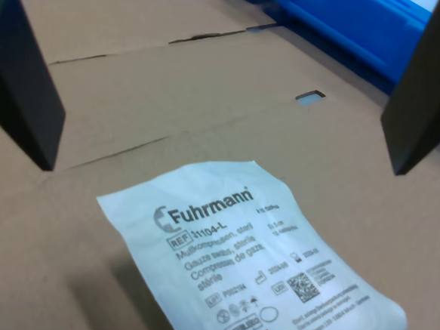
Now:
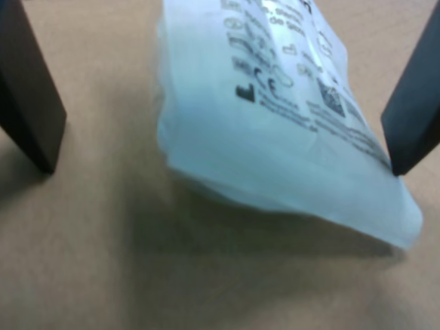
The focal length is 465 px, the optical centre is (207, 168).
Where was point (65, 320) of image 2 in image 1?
out of view
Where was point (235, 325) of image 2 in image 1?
out of view
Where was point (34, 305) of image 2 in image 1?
out of view
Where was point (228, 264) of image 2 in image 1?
out of view
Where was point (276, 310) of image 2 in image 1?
out of view
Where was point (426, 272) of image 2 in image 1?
out of view
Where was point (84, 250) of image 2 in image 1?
out of view
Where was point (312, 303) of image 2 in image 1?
out of view
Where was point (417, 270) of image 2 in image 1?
out of view
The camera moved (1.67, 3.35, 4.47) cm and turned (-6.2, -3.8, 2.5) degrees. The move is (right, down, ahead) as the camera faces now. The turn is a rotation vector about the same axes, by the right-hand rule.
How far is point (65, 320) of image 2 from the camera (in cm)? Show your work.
Same point in image 1: out of view, so can't triangulate
Depth ≈ 9.0 cm
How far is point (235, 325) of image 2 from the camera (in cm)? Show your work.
Same point in image 1: out of view, so can't triangulate
Depth ≈ 9.6 cm
